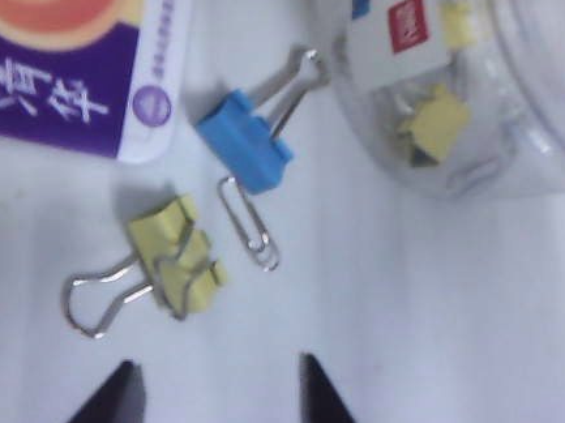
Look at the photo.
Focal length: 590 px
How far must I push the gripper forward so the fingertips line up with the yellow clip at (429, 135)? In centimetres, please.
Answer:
About 8.7 cm along the axis.
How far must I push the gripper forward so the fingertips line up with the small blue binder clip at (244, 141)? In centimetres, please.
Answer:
About 7.0 cm along the axis.
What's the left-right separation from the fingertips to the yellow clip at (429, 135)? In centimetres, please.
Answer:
Roughly 5.2 cm right.
